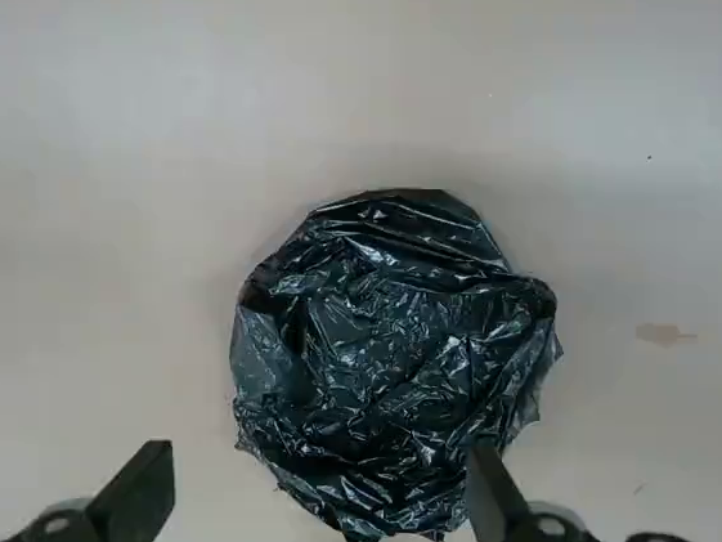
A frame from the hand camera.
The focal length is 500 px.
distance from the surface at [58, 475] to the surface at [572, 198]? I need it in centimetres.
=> 66.0 cm
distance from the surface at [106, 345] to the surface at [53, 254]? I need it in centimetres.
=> 11.0 cm
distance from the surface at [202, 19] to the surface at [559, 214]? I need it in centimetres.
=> 39.1 cm
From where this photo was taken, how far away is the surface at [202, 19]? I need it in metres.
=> 0.457 m
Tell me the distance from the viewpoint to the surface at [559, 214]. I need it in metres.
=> 0.516 m
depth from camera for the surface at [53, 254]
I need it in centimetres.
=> 50.7 cm
